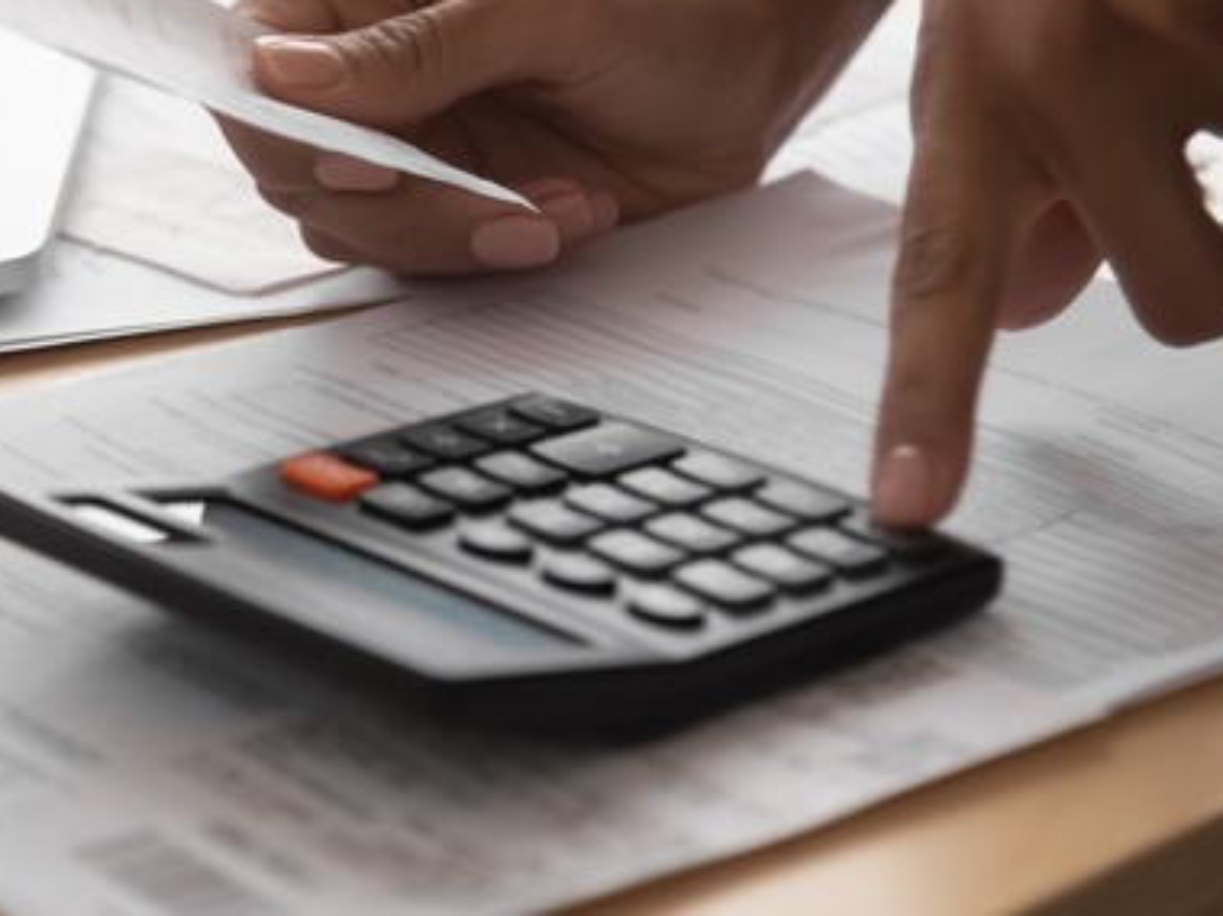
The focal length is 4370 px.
Tell me the distance between the gray calculator key located at (611, 449) and the spot at pixel (624, 575).
(A) 0.067 meters
(B) 0.043 meters
(B)

Distance, the black calculator located at (524, 569) to the calculator keypad located at (605, 507)?
(A) 0.022 meters
(B) 0.044 meters
(A)

What's the distance from my viewpoint to the calculator keypad located at (605, 507)?
(A) 0.615 meters
(B) 0.391 meters
(A)

Compute the depth of the spot at pixel (624, 575) in camera coordinates.
(A) 0.305 meters
(B) 0.595 meters
(C) 0.156 meters
(B)

Who's farther from the camera here, the spot at pixel (711, 166) or the black calculator located at (524, 569)?
(A) the black calculator located at (524, 569)
(B) the spot at pixel (711, 166)
(B)

